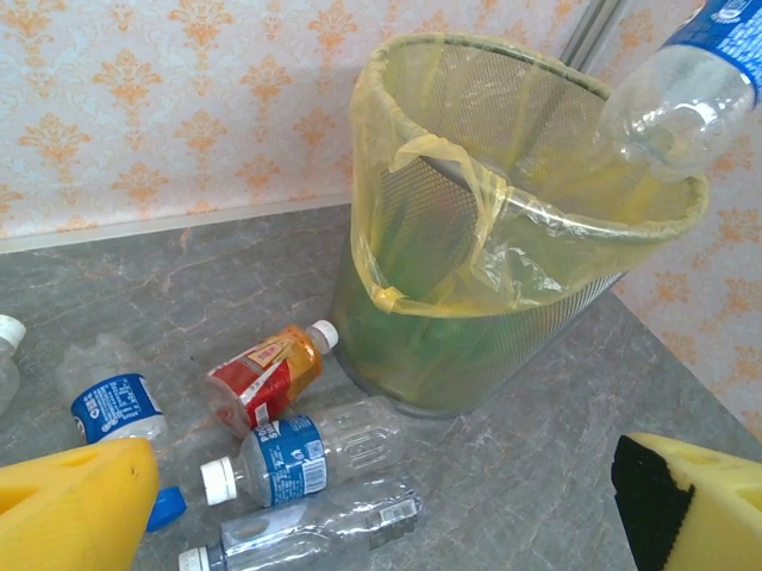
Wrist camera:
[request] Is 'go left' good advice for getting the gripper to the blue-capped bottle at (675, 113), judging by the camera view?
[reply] No
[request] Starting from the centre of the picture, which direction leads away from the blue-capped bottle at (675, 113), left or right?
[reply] Left
